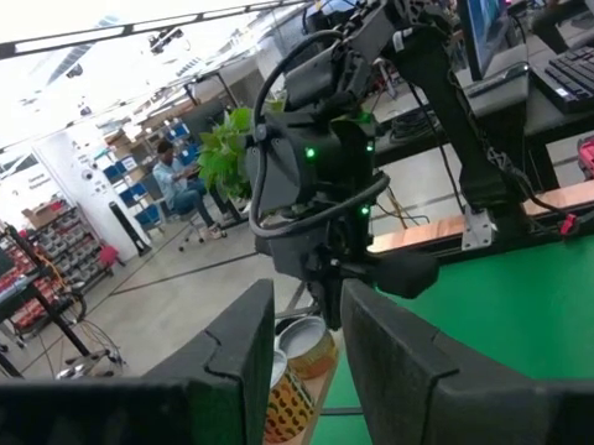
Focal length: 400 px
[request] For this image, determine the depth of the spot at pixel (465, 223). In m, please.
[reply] 0.819
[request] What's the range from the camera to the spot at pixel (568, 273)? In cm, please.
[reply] 60.9
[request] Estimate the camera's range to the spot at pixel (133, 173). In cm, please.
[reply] 523.6
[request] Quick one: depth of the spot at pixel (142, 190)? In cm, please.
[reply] 529.1
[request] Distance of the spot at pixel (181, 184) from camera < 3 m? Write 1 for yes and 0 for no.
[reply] 0
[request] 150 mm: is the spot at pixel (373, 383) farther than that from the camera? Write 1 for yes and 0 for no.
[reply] 0
